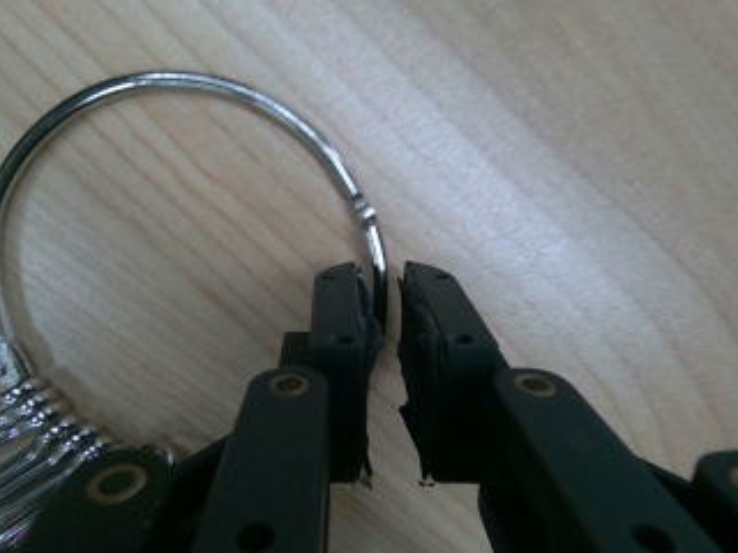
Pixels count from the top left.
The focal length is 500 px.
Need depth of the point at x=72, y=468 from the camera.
Approximately 103 mm.
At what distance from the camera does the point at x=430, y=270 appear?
Approximately 97 mm.
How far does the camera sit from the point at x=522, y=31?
Approximately 113 mm.
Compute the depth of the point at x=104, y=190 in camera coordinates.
Approximately 105 mm.
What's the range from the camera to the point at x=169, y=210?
Approximately 107 mm.
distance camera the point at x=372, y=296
Approximately 110 mm.
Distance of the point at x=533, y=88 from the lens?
Approximately 114 mm.
